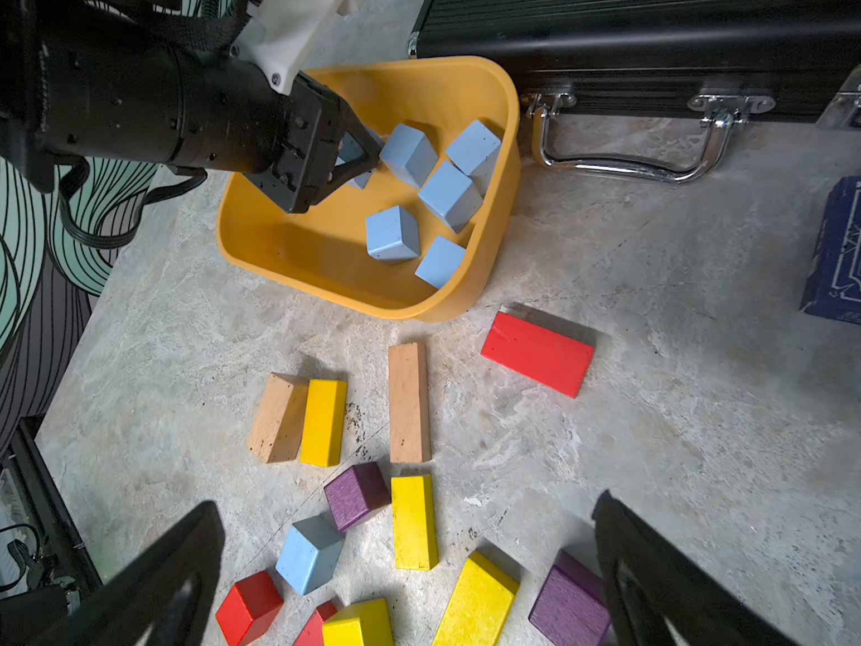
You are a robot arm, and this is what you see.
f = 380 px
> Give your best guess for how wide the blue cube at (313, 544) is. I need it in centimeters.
About 3.9 cm.
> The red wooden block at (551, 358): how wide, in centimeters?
2.9 cm wide.
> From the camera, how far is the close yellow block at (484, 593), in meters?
That's 0.209 m.
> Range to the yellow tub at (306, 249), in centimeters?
Close to 34.8 cm.
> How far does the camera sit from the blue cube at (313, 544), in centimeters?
I'd estimate 25.0 cm.
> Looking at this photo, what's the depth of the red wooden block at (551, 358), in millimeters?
Estimated at 222 mm.
